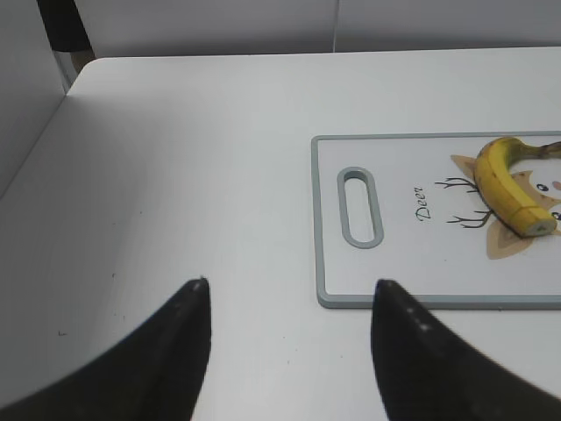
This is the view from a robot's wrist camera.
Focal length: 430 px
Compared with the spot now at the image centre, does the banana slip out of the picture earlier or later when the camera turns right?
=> later
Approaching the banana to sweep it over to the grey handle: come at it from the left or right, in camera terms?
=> right
